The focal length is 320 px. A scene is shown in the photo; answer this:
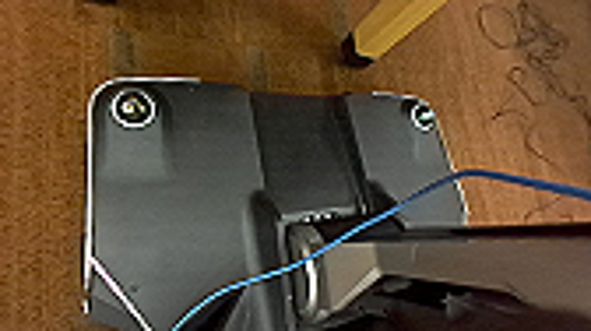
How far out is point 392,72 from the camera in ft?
3.594

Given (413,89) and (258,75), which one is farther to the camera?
(413,89)

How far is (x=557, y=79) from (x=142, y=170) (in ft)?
6.226

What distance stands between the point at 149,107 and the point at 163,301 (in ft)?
0.851

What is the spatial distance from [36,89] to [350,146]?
647 millimetres

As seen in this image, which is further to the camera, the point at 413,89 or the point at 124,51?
the point at 413,89

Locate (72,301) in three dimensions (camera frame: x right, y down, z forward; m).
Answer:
(-0.423, 0.257, 0.604)

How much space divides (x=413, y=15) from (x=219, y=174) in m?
0.649

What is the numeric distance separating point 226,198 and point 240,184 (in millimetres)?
30

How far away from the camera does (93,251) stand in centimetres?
38.0

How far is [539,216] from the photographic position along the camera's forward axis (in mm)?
1253

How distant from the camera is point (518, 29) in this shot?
148.5 centimetres

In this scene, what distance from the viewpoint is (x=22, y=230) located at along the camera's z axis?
1.960 ft

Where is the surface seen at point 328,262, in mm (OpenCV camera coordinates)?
(38, 110, 362)

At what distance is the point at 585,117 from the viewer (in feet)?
5.213

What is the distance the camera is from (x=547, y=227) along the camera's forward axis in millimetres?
209

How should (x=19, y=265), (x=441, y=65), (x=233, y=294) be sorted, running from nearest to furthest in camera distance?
(x=233, y=294)
(x=19, y=265)
(x=441, y=65)

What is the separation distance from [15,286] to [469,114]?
55.14 inches

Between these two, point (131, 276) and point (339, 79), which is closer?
point (131, 276)

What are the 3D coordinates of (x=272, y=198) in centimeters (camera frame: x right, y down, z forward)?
(-3.5, 5.1, 49.1)

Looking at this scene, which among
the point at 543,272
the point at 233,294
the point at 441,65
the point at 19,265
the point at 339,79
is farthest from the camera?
the point at 441,65

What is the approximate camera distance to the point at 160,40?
780 millimetres

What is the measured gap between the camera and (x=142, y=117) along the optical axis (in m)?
0.445
